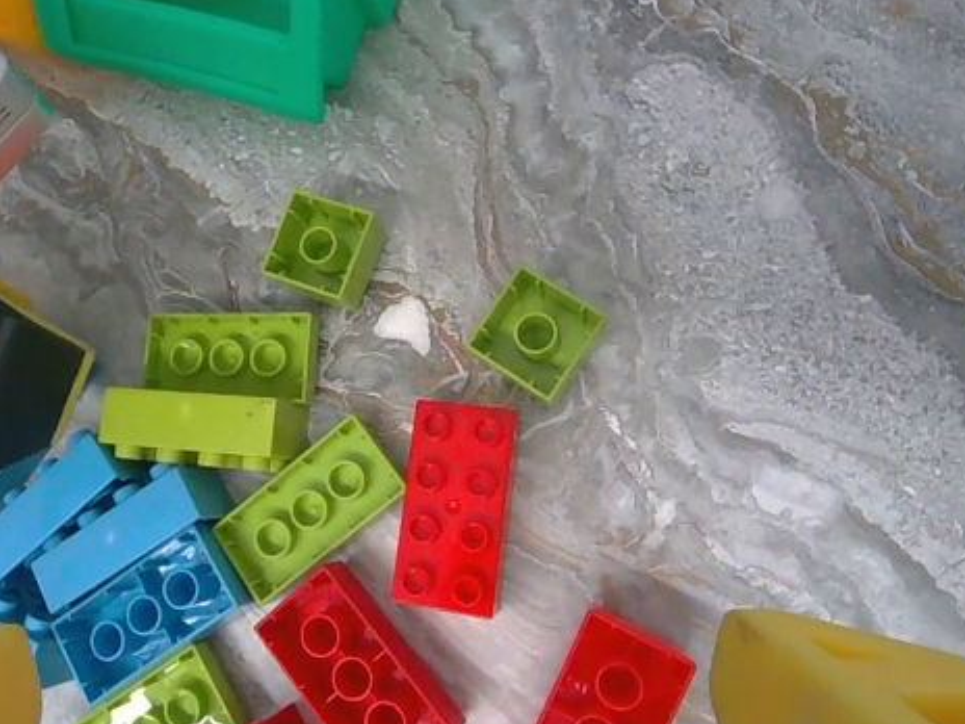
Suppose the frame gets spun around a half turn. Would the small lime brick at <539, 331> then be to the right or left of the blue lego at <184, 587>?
left

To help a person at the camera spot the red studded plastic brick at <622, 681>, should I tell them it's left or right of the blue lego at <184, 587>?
right

